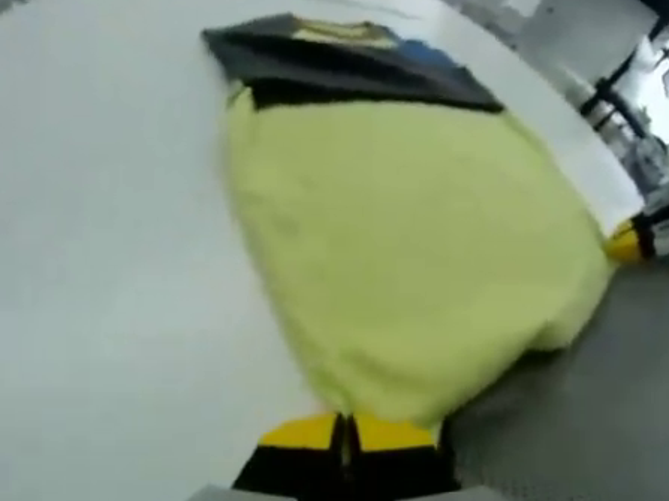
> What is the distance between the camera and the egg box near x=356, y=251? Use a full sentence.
I can't tell, because I don't see any egg box.
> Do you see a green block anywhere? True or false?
False
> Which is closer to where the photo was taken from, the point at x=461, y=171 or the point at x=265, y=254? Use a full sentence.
In the comparison between the point at x=461, y=171 and the point at x=265, y=254, the closer to the camera is the point at x=265, y=254.
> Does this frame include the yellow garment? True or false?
True
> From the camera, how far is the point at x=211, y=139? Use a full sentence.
Looking through the camera, the point at x=211, y=139 is about 17.5 cm away.
